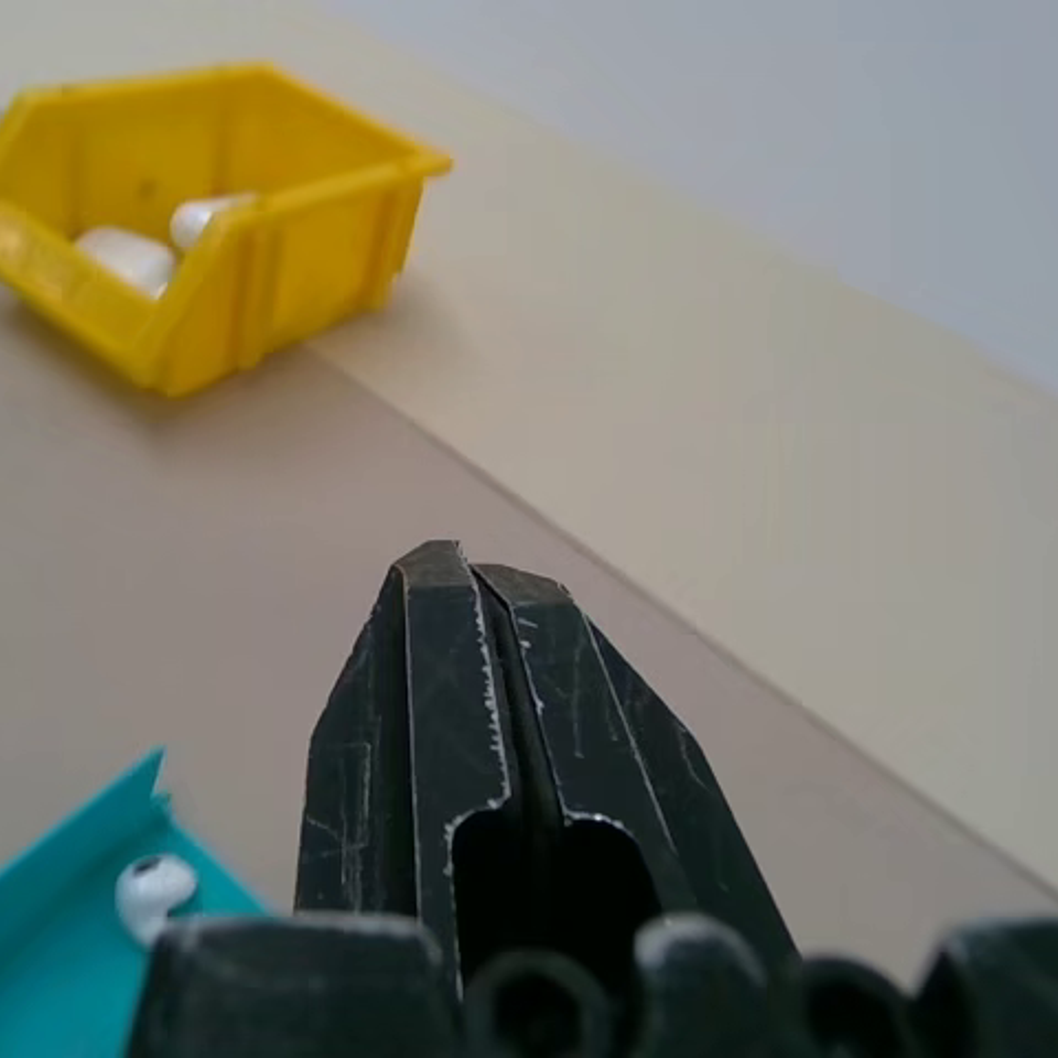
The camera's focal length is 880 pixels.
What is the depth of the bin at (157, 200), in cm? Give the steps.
True size ≈ 17.1 cm
Edges: (0, 120), (369, 310)
Size in pixels = √((369 − 0)² + (310 − 120)²) = 415 px
Distance from the camera = focal length × true size ÷ size in pixels = 880 × 17.1 ÷ 415 = 36.3 cm
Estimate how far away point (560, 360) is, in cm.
43.1
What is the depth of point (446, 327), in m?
0.43
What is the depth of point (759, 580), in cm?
34.1
